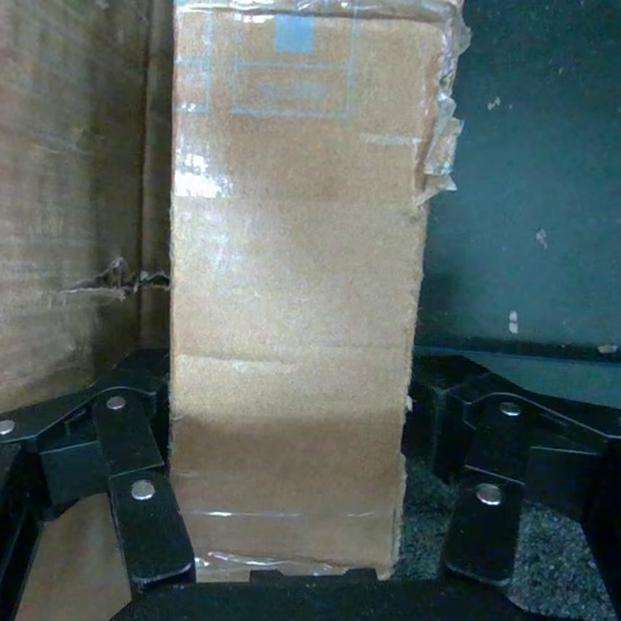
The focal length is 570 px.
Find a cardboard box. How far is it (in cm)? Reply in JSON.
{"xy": [290, 260], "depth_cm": 12.3}
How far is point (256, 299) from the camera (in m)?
0.124
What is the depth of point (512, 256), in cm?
27.2
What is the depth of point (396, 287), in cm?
12.3
